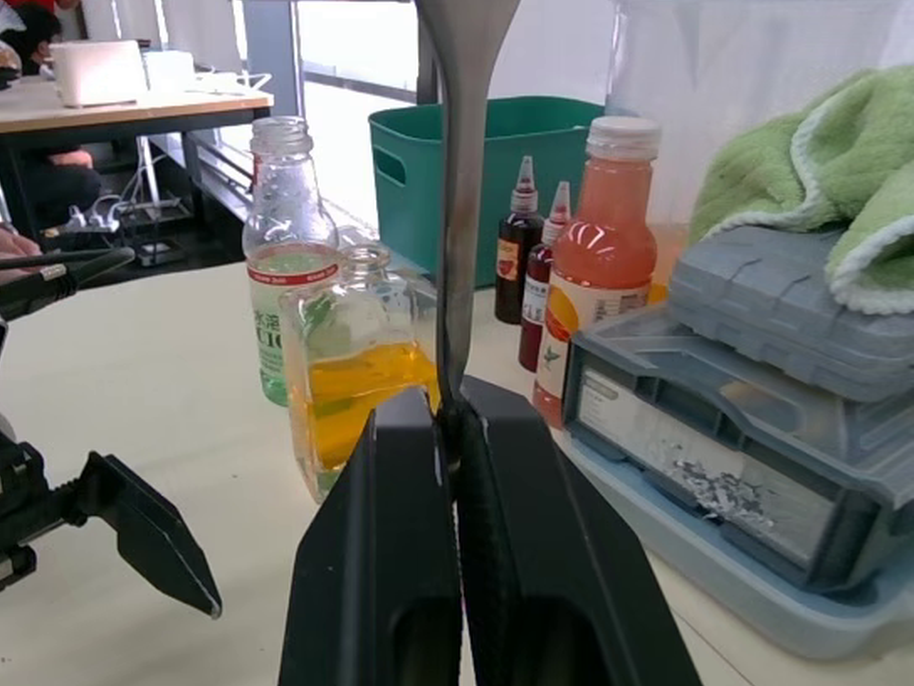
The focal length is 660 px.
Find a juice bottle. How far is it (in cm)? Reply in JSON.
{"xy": [605, 253], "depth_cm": 39.4}
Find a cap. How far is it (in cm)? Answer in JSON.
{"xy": [617, 138], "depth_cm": 37.2}
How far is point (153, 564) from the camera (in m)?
0.210
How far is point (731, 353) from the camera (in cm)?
34.5
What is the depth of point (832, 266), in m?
0.276
